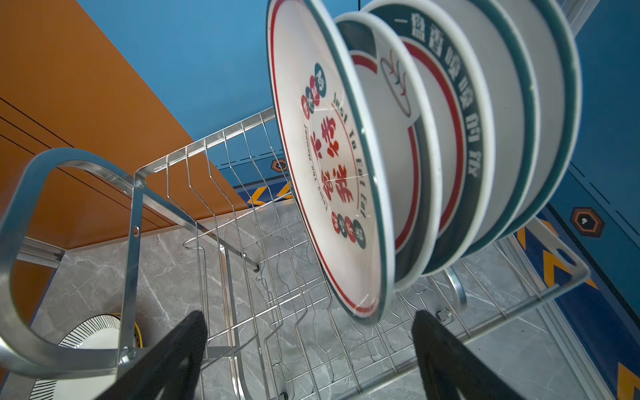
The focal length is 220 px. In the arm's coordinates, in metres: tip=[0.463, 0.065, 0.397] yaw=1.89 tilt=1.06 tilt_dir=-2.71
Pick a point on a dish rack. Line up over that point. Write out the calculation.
Dish rack: pixel (287, 347)
Where the gripper would land: (356, 347)
Error right in the image ≈ -0.131 m
Error up in the image ≈ -0.001 m
Image right, in the arm's axes = (cos(yaw), sin(yaw)) = (cos(1.89), sin(1.89)) = (-0.314, 0.949)
Image up, in the arm's axes = (-sin(yaw), cos(yaw)) = (-0.949, -0.314)
Move = error right · image right + error up · image up = -0.131 · (-0.314, 0.949) + (-0.001) · (-0.949, -0.314) = (0.042, -0.124) m
New position = tip + move = (0.463, 0.065) + (0.042, -0.124) = (0.505, -0.059) m
Distance to move = √(0.042² + (-0.124)²) = 0.131 m
Lined up already (within 0.02 m)? 0.131 ≥ 0.02, so no
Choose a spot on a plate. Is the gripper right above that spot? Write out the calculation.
Plate: pixel (325, 122)
Where the gripper would land: (356, 347)
Error right in the image ≈ 0.009 m, ignoring height (the point only appears left of the landing spot because of the viewpoint)
Error up in the image ≈ 0.109 m
Image right, in the arm's axes = (cos(yaw), sin(yaw)) = (cos(1.89), sin(1.89)) = (-0.314, 0.949)
Image up, in the arm's axes = (-sin(yaw), cos(yaw)) = (-0.949, -0.314)
Move = error right · image right + error up · image up = 0.009 · (-0.314, 0.949) + 0.109 · (-0.949, -0.314) = (-0.106, -0.026) m
New position = tip + move = (0.463, 0.065) + (-0.106, -0.026) = (0.357, 0.039) m
Distance to move = √((-0.106)² + (-0.026)²) = 0.109 m
Lined up (within 0.02 m)? 0.109 ≥ 0.02, so no
